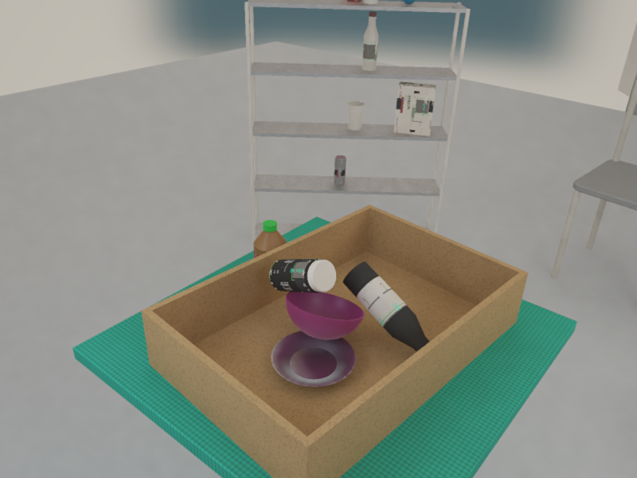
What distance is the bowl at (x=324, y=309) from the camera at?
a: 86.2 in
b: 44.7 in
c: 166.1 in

b

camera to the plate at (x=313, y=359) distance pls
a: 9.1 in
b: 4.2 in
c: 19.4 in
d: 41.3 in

d

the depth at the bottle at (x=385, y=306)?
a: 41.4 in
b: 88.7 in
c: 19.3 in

a

